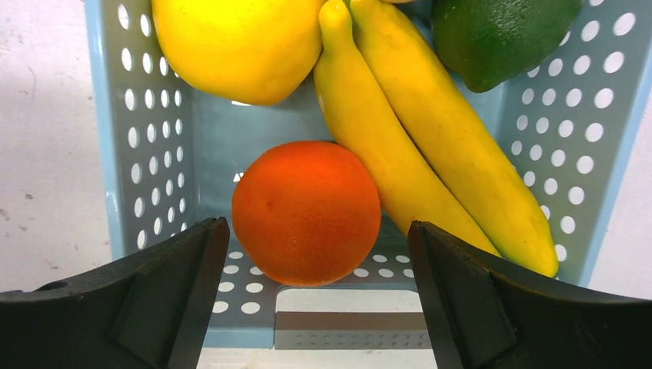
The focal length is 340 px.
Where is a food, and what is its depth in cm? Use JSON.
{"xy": [306, 203], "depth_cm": 15.0}
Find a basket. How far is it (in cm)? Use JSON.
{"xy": [184, 137], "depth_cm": 19.1}
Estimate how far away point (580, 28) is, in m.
0.162
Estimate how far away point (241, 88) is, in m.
0.142
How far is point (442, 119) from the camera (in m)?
0.173
